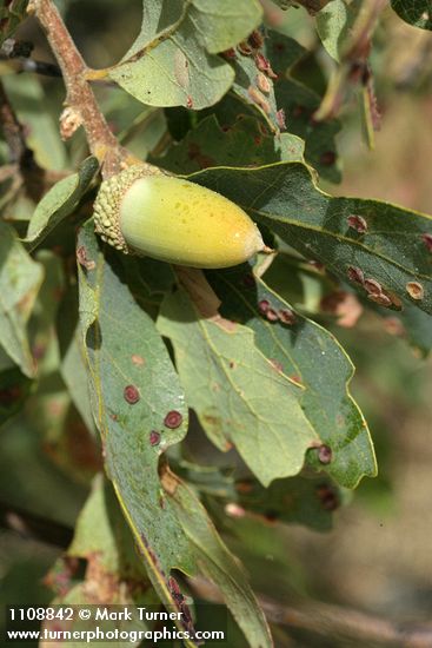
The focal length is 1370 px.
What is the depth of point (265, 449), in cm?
24.1
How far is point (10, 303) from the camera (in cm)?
25.4
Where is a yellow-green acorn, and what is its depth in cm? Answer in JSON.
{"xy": [173, 220], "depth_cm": 21.6}
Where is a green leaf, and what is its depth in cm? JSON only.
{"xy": [118, 391], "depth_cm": 22.5}
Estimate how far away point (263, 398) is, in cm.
23.9
